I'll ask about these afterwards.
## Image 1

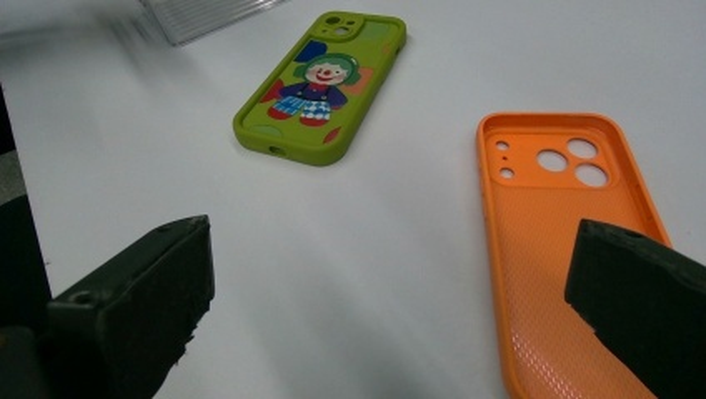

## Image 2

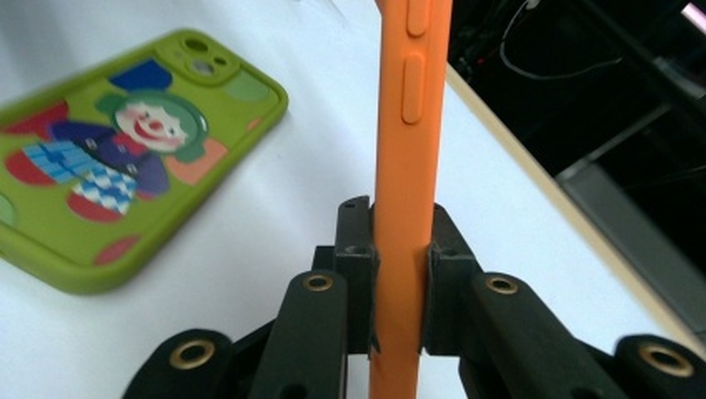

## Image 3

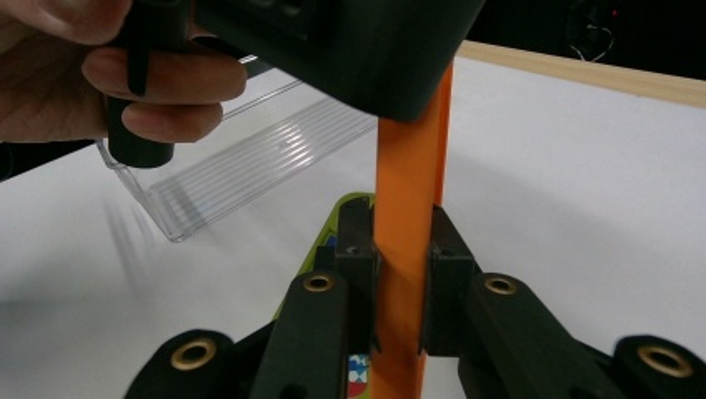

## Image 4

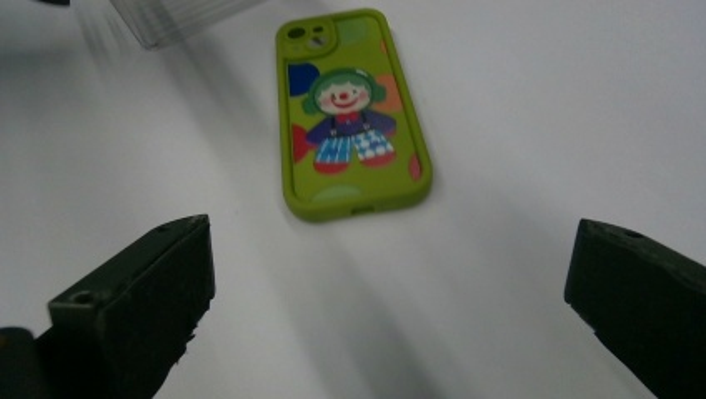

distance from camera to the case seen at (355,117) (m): 0.200
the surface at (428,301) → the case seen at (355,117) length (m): 0.105
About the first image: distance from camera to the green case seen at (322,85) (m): 0.242
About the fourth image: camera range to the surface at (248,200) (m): 0.195
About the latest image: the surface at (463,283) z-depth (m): 0.161
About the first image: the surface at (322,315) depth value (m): 0.162
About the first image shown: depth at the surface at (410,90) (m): 0.248
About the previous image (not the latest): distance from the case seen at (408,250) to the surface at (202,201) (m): 0.265
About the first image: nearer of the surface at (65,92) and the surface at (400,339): surface at (400,339)
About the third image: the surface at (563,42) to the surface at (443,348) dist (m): 1.384
